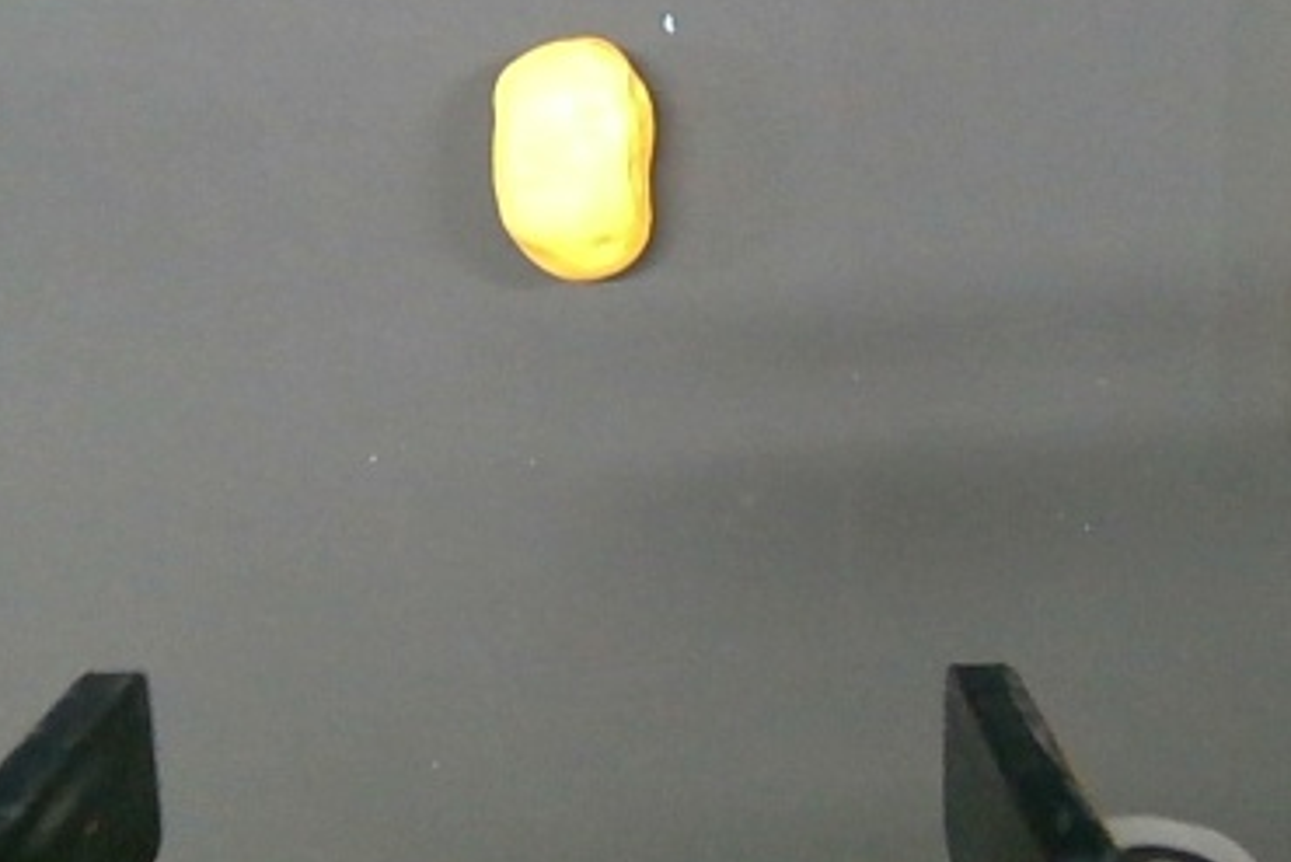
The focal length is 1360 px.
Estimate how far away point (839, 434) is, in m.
0.570
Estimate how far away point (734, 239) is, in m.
0.556
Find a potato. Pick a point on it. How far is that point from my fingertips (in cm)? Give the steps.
Where the fingertips would meet: pixel (554, 756), depth ≈ 16.4 cm
Potato: pixel (577, 158), depth ≈ 50.0 cm
Ahead = object depth − fingertip depth = 50.0 − 16.4 = 33.6 cm
Right of the fingertips ≈ -1.2 cm
Down from the fingertips ≈ -9.4 cm
Total distance = √(ahead² + right² + down²) = √(33.6² + (-1.2)² + (-9.4)²) = 34.9 cm
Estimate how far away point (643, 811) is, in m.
0.600
